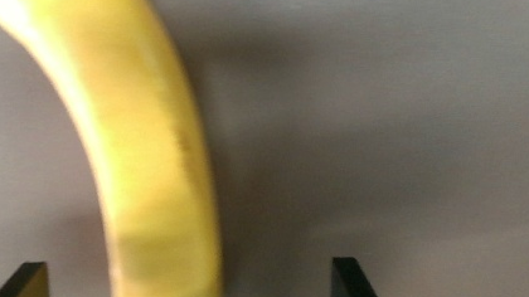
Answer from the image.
- Is the banana near (131,120) leftwards compared to the claw?
[A] No [B] Yes
- B
- To line the tool tip up with the banana near (131,120), do you move up or down in the image?
[A] down [B] up
- B
